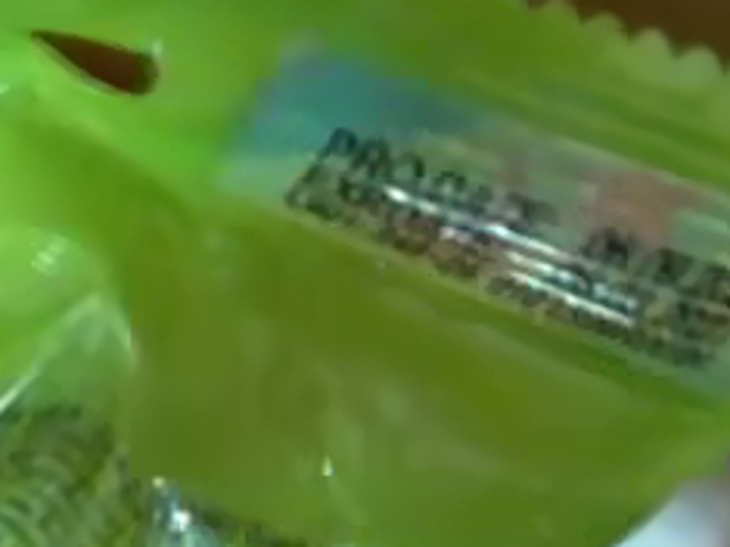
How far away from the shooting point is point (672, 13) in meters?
0.073

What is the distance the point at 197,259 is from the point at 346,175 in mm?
15

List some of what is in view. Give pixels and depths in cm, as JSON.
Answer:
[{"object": "small printed label", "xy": [532, 216], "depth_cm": 7.6}, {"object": "packet", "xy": [113, 402], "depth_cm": 8.2}]

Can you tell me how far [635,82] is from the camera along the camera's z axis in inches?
2.88

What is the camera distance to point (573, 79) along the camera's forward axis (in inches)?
2.89

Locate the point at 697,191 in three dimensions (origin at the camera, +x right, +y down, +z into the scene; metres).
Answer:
(0.024, -0.006, 0.075)

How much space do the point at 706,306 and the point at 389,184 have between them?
0.026 meters

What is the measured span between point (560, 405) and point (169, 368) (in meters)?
0.032

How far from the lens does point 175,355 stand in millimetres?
81

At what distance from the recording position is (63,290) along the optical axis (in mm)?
83

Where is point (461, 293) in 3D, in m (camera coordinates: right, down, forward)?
(0.007, 0.002, 0.079)

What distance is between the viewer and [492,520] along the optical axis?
82 millimetres

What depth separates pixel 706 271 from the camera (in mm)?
76

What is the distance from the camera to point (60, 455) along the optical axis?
83 mm
